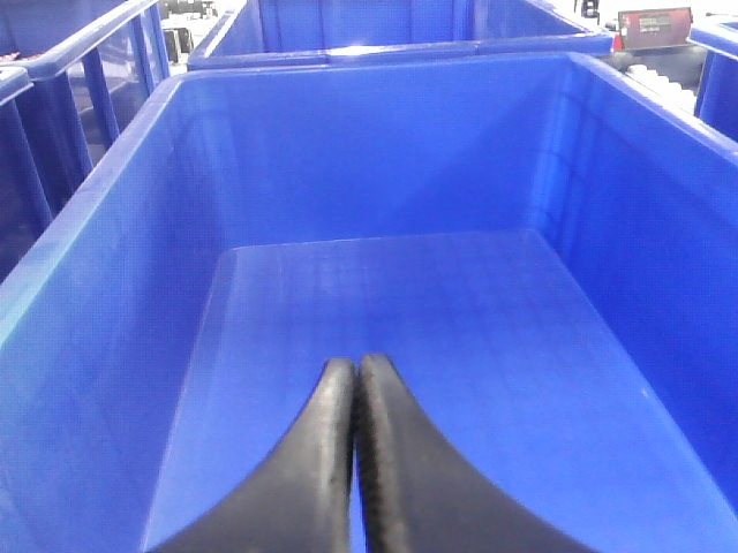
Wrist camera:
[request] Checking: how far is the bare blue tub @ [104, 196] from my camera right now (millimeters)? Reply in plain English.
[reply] From the lens, the bare blue tub @ [104, 196] is about 286 mm away.
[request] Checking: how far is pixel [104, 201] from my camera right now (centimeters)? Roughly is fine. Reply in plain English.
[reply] Relative to the camera, pixel [104, 201] sits at a depth of 28 cm.
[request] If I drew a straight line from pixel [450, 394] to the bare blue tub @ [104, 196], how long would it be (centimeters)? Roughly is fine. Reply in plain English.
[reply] Taking depth into account, pixel [450, 394] and the bare blue tub @ [104, 196] are 24 cm apart.
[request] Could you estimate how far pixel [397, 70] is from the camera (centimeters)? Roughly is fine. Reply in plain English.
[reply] Relative to the camera, pixel [397, 70] sits at a depth of 45 cm.
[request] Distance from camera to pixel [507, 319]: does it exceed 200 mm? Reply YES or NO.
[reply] YES
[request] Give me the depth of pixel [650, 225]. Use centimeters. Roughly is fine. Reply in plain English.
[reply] Measured from the camera, pixel [650, 225] is 36 cm away.
